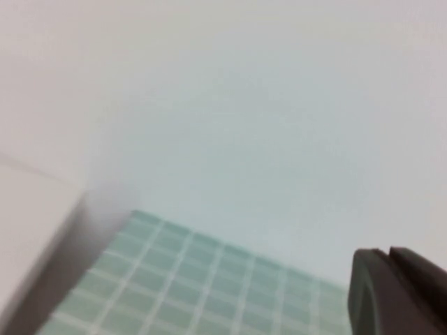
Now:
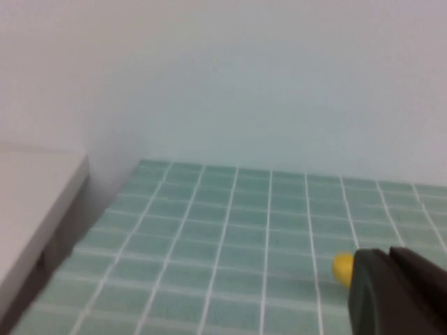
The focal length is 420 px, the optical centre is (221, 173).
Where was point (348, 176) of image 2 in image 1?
[324, 278]
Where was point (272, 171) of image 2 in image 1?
[255, 255]
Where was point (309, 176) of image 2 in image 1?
[288, 269]
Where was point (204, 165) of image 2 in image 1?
[192, 231]
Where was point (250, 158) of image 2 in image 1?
[237, 238]
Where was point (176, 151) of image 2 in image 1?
[170, 212]
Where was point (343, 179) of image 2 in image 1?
[319, 280]
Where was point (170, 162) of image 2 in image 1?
[162, 221]
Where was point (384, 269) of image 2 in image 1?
on the gripper
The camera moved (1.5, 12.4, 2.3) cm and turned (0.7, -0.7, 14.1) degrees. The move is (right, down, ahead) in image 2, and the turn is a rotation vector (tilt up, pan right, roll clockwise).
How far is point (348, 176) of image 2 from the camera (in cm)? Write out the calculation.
Match in image 1: (324, 278)
Lens distortion: small
Corrected for the turn = (324, 278) rotated by (-0.7, 0.7, -14.1) degrees = (353, 255)
Parallax in y = 255 - 176 = 79 px
Pixels from centre = 255 - 173 = 82 px
Depth = (focal length * move down - pixels from centre * move ahead) / parallax = (420 * 12.4 - 82 * 2.3) / 79 = (5208 - 188.6) / 79 = 5019.4 / 79 = 63.5 cm
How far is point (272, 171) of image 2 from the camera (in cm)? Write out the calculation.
Match in image 1: (255, 255)
Lens distortion: small
Corrected for the turn = (255, 255) rotated by (-0.7, 0.7, -14.1) degrees = (280, 249)
Parallax in y = 249 - 171 = 78 px
Pixels from centre = 249 - 173 = 76 px
Depth = (focal length * move down - pixels from centre * move ahead) / parallax = (420 * 12.4 - 76 * 2.3) / 78 = (5208 - 174.8) / 78 = 5033.2 / 78 = 64.5 cm
